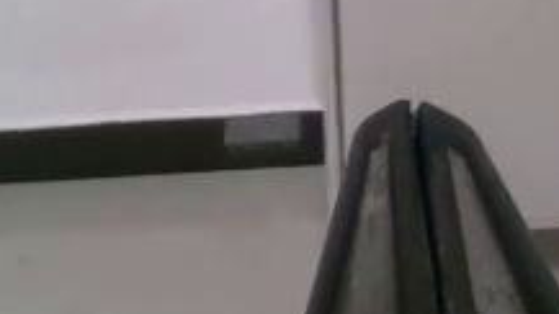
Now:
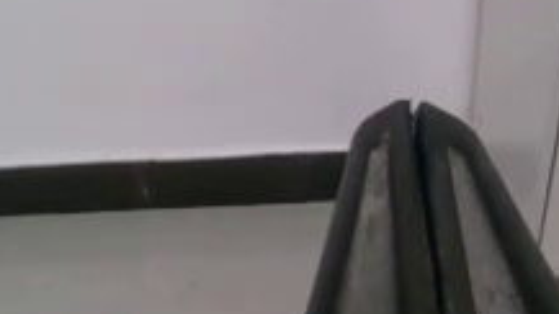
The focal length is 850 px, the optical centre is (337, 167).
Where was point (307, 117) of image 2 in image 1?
[144, 84]
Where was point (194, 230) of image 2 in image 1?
[30, 205]
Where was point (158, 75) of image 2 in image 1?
out of view
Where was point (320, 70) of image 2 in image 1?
[149, 30]
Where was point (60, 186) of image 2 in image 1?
out of view
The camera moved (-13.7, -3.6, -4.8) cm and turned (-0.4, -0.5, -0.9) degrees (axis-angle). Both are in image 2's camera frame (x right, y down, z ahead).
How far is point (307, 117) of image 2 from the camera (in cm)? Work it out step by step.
Same point in image 1: (144, 84)
Lens distortion: small
Corrected for the turn = (144, 84) rotated by (0.4, 0.5, 0.9) degrees = (153, 75)
Shift in x = 153 − 307 = -154 px
Pixels from centre = 153 − 337 = -184 px
Depth = (focal length × move right − pixels from centre × move ahead) ÷ shift = (850 × (-13.7) − (-184) × (-4.8)) ÷ (-154) = (-11645 − 883.2) ÷ (-154) = -12528.2 ÷ (-154) = 81.4 cm
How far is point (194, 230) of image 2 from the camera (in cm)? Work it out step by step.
Same point in image 1: (30, 205)
Lens distortion: small
Corrected for the turn = (30, 205) rotated by (0.4, 0.5, 0.9) degrees = (38, 194)
Shift in x = 38 − 194 = -156 px
Pixels from centre = 38 − 337 = -299 px
Depth = (focal length × move right − pixels from centre × move ahead) ÷ shift = (850 × (-13.7) − (-299) × (-4.8)) ÷ (-156) = (-11645 − 1435.2) ÷ (-156) = -13080.2 ÷ (-156) = 83.8 cm
